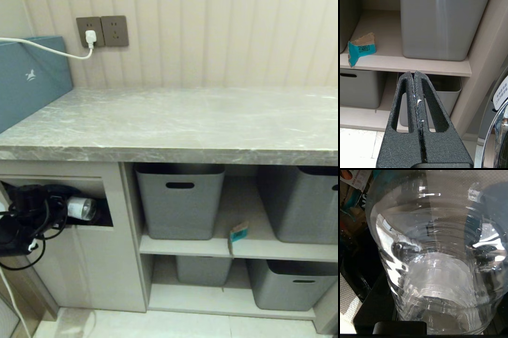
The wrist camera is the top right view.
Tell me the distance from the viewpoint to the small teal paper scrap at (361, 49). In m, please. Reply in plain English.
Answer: From the look of it, the small teal paper scrap at (361, 49) is 0.635 m from the camera.
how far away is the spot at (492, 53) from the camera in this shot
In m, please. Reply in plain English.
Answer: The estimated depth of the spot at (492, 53) from the camera is 0.515 m.
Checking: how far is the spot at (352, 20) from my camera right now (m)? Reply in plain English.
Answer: The spot at (352, 20) has a depth from the camera of 0.715 m.
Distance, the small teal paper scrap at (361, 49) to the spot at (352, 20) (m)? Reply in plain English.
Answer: A string stretched from the small teal paper scrap at (361, 49) to the spot at (352, 20) would measure 0.173 m.
